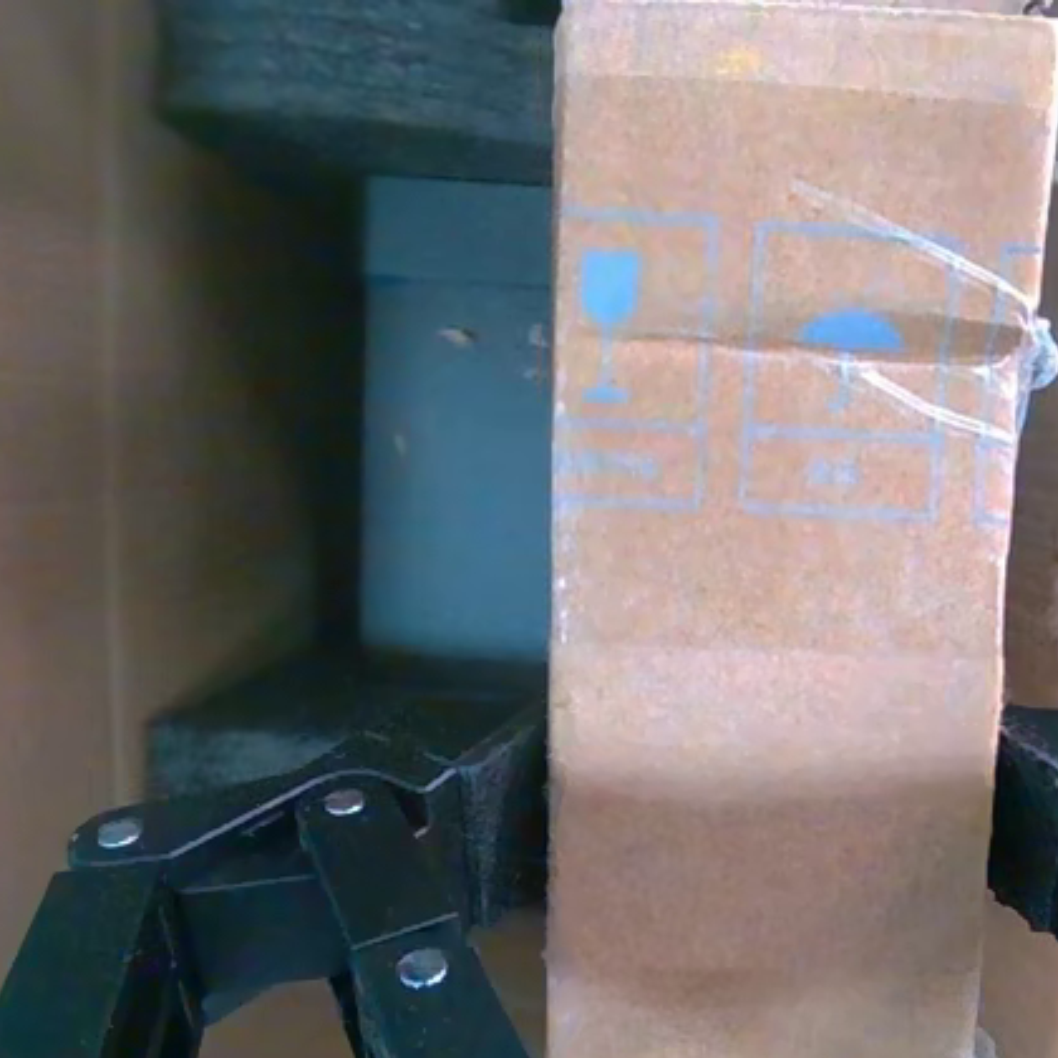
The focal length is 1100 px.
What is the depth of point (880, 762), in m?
0.126
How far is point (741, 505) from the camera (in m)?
0.121
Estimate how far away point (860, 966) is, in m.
0.129
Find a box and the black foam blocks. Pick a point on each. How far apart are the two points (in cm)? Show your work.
Box: pixel (784, 631), depth ≈ 12.3 cm
Black foam blocks: pixel (346, 86), depth ≈ 35.8 cm
Offset in the image plane ≈ 21.4 cm
Depth offset = 35.8 - 12.3 = 23.5 cm
Distance = √(offset in the image plane² + depth offset²) = √(21.4² + 23.5²) = 31.8 cm
